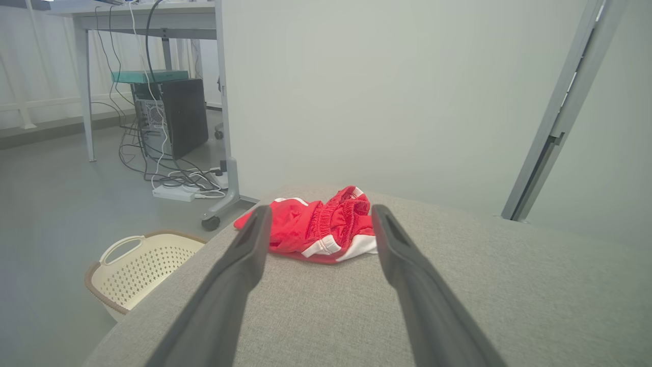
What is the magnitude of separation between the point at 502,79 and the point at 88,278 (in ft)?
3.383

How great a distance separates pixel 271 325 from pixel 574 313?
0.308 m

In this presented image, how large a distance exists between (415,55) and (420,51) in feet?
0.046

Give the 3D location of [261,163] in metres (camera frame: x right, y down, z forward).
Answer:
(-0.244, -0.119, 0.920)

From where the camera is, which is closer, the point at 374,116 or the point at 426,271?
the point at 426,271

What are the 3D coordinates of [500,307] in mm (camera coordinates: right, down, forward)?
(176, 114, 251)

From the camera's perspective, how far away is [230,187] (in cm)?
100.1

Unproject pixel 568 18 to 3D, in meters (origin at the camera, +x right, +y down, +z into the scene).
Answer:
(0.528, -0.390, 0.512)

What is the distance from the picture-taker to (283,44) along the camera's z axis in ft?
2.389

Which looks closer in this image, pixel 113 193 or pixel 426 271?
pixel 426 271

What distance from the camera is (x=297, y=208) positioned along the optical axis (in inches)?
13.72

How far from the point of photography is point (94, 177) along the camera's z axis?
1197 mm

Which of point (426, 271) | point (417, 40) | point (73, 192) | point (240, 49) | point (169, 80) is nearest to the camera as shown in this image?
point (426, 271)

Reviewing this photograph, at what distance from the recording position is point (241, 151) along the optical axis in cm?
92.7

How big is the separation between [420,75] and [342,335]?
0.657 metres

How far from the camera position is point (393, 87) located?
0.681m

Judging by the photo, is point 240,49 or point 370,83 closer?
point 370,83

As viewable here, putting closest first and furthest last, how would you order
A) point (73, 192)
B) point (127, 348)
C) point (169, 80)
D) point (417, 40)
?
point (127, 348) < point (417, 40) < point (73, 192) < point (169, 80)

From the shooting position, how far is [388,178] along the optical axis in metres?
0.783

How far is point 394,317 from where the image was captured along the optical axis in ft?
0.768

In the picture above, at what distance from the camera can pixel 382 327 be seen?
0.224 metres

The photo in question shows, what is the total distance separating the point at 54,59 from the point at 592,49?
2192 mm

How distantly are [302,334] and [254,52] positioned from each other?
2.672 feet
